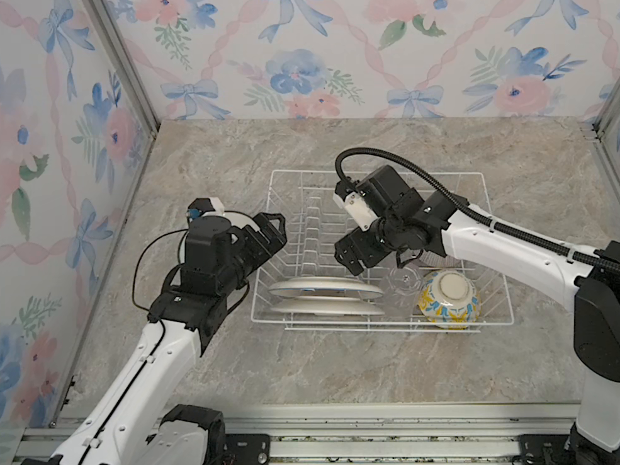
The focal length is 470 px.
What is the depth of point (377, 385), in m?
0.833
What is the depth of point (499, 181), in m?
1.110
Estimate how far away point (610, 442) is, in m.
0.620
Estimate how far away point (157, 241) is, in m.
0.696
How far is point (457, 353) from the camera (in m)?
0.865
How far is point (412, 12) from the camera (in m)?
1.013
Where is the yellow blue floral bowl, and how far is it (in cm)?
(448, 299), 85.1 cm
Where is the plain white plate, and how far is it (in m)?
(328, 304), 0.930 m
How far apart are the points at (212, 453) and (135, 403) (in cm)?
26.1
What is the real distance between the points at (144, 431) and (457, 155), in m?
0.892
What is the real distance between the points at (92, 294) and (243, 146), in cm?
46.4
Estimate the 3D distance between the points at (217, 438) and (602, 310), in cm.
54.1
